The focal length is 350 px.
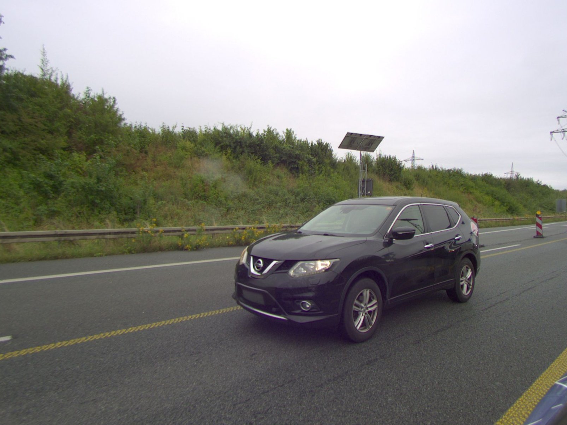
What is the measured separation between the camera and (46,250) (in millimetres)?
10231

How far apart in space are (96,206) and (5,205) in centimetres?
304

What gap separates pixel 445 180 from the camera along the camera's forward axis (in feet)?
160

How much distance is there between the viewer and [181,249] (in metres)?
12.3

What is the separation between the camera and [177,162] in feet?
71.1

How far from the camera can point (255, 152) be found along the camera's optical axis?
26.2m

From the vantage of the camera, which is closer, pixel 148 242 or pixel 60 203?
pixel 148 242

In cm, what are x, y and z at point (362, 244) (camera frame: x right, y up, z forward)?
(91, -36, 404)

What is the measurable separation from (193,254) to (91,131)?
38.2 ft

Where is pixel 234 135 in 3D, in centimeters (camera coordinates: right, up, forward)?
(-354, 532, 2528)

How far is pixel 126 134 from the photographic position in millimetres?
20526

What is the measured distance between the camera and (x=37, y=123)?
15994 millimetres

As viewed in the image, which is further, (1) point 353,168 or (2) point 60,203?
(1) point 353,168

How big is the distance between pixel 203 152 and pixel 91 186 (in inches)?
402

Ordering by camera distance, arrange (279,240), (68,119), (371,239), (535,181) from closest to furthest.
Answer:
(371,239), (279,240), (68,119), (535,181)

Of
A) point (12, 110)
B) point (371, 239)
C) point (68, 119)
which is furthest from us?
point (68, 119)

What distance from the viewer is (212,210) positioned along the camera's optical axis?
17.9 m

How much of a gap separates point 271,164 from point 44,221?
17403 millimetres

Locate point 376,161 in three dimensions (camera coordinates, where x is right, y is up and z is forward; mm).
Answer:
(10691, 5602, 40143)

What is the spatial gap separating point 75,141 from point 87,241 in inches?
349

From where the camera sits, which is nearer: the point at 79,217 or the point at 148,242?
the point at 148,242

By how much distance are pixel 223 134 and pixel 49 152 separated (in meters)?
11.6

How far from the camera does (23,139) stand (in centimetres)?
1536
